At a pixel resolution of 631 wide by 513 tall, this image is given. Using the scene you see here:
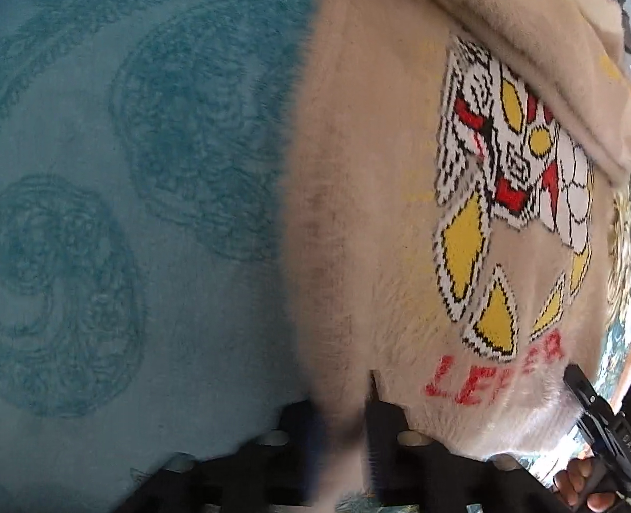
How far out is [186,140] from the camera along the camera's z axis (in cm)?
10.7

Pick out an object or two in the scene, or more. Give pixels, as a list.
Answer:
- single sweater (376,225)

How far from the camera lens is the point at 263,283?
0.124 meters

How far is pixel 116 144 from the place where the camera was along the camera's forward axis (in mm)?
97

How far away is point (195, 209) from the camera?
0.112 meters

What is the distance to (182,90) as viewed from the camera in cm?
10.2

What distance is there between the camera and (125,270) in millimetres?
105

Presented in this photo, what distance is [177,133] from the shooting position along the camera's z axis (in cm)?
10.5

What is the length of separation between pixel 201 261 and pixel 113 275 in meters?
0.038

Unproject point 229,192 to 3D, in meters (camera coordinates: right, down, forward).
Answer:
(-0.034, -0.025, 0.116)

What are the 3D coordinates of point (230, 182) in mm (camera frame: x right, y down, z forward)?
(-33, -29, 115)

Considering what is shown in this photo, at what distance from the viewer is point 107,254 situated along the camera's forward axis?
0.332ft

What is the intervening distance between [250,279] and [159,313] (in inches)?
1.61

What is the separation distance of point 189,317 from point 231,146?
70 mm

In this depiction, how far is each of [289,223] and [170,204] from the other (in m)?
0.048
